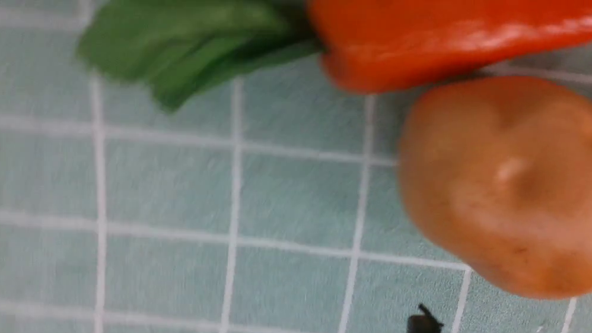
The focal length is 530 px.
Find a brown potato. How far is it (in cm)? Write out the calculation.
Position in the image: (536, 193)
Edges: (472, 267), (588, 99)
Span in the image = sqrt((588 - 472)^2 + (267 - 99)^2) = 204 px
Physical span ≈ 6.1 cm
Depth = focal length * physical span / span in the image = 530 * 6.1 / 204 = 15.8 cm
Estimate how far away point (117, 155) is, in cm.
19.0
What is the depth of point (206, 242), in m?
0.201
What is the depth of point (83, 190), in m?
0.192
